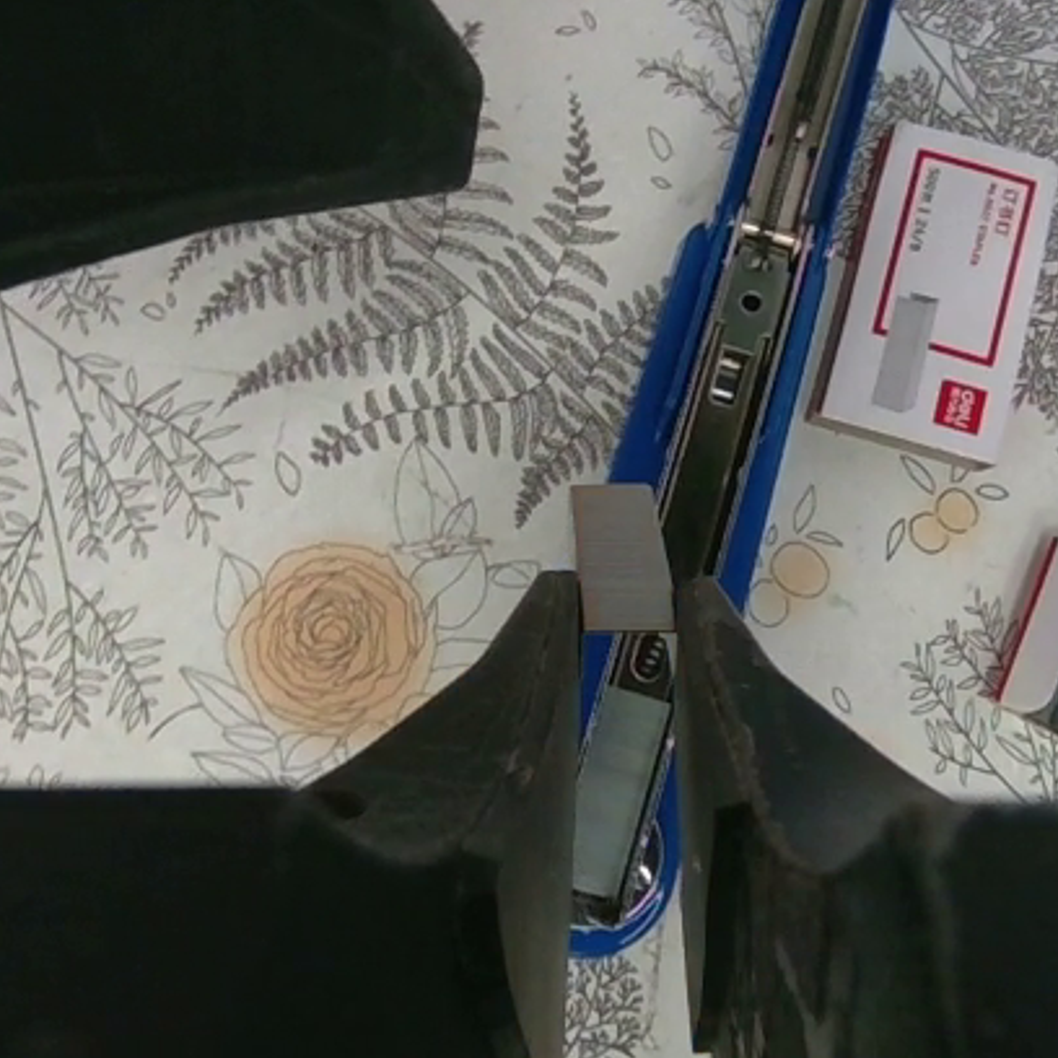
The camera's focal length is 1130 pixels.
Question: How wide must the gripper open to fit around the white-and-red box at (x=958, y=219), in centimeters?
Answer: Maybe 3.9 centimeters.

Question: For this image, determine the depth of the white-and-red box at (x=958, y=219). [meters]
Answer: I'd say 0.239 meters.

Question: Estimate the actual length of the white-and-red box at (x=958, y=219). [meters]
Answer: It comes to about 0.068 meters.

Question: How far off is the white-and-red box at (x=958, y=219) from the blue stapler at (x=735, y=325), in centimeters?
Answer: 5.9 centimeters or so.

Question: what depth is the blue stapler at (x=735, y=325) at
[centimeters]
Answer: About 21.8 centimeters from the camera.

